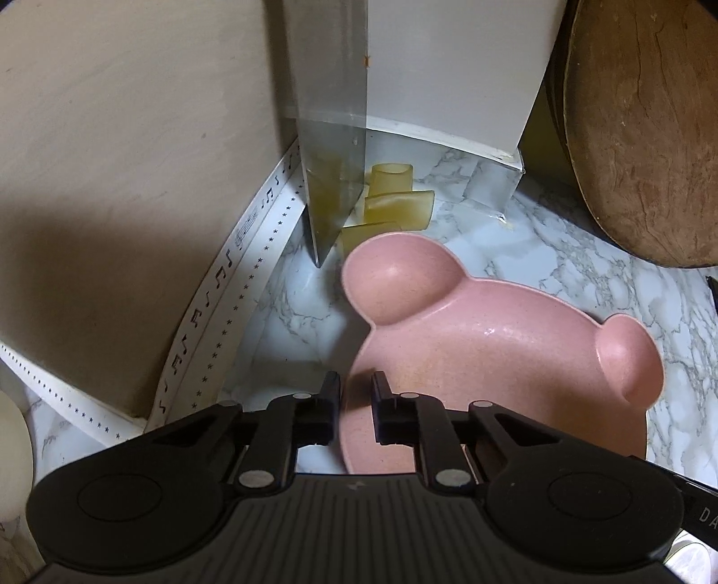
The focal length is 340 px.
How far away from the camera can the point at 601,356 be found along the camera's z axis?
0.18m

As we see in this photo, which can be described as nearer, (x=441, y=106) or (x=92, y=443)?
(x=92, y=443)

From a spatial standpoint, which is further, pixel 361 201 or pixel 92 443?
pixel 361 201

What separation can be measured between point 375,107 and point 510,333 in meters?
0.18

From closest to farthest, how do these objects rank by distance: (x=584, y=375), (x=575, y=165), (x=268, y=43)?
(x=268, y=43) → (x=584, y=375) → (x=575, y=165)

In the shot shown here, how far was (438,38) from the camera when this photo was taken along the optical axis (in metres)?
0.16

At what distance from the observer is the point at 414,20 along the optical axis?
0.514ft

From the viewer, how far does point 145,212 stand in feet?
0.28

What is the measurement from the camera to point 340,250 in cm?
22.9

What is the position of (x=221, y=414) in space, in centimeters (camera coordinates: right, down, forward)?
(-3.8, 3.3, 8.6)

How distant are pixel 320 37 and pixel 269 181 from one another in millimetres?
80

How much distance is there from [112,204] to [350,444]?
0.444 feet

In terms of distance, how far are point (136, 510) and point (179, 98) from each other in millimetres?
108

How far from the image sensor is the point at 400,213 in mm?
230

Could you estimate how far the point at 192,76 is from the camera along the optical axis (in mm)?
80

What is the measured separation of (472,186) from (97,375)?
0.27m

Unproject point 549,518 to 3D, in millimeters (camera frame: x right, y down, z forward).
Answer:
(35, 39, 43)

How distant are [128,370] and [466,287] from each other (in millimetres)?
178

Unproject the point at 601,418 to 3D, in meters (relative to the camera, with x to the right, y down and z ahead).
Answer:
(0.160, 0.077, 0.164)

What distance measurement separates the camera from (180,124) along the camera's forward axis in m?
0.09

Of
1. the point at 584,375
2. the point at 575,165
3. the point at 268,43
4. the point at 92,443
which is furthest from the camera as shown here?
the point at 575,165

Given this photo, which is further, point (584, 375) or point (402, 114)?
point (402, 114)

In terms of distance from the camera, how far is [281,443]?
0.239 ft
